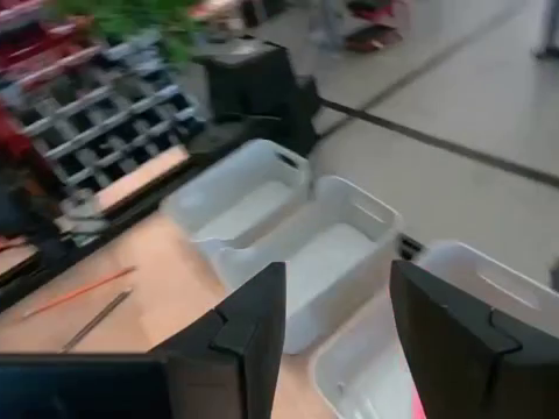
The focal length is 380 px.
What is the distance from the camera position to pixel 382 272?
42.2 cm

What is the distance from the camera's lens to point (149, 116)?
2.263 metres

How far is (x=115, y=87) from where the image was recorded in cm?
213.3

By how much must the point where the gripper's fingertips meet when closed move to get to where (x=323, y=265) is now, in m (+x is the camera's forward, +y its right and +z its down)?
(0.380, 0.041, 0.054)

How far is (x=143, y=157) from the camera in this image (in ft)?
7.563

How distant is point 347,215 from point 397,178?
1.379m

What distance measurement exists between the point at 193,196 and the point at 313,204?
7.88 inches

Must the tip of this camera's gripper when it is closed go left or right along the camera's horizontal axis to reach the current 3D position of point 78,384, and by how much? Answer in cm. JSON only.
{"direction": "left", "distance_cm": 3.6}

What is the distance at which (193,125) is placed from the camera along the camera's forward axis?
2.407m

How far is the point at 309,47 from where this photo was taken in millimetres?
3434

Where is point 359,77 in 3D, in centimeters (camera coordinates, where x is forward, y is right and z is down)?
(270.4, 58.2, -95.9)

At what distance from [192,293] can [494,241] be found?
1.271 metres

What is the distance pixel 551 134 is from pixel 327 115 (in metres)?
1.240

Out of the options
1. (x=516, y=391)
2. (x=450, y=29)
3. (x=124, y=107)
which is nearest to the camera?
(x=516, y=391)

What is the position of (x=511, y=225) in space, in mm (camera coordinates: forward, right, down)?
(1413, 908, 61)

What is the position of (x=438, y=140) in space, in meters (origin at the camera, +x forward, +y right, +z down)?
(1.921, 0.832, -0.362)

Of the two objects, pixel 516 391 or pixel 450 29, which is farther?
pixel 450 29

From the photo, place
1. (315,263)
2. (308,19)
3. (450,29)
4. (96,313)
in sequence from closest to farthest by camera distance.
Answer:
(315,263), (96,313), (450,29), (308,19)

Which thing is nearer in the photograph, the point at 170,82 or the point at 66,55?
the point at 66,55

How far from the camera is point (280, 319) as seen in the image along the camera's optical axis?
0.089 m

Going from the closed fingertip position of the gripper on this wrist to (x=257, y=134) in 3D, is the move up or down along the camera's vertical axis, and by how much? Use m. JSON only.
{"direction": "up", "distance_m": 0.152}

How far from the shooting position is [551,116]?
1799mm

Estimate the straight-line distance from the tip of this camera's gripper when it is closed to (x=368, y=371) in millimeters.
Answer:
310

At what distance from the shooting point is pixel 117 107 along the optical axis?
215.7 cm

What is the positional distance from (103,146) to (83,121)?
0.159m

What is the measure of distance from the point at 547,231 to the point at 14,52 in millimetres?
2447

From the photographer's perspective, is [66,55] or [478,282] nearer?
[478,282]
